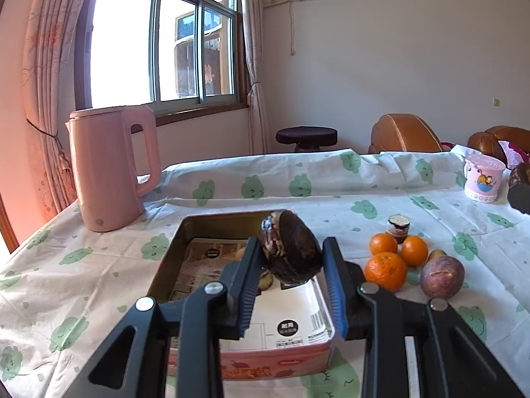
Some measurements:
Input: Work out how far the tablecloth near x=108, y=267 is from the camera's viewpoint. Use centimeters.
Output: 22.5 centimeters
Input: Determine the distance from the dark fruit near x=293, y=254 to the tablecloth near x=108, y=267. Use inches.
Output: 11.2 inches
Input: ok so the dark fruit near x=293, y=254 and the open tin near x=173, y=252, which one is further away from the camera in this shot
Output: The open tin
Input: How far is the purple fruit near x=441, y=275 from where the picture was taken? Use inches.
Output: 6.9 inches
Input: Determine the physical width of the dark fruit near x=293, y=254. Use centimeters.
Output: 3.8 centimeters
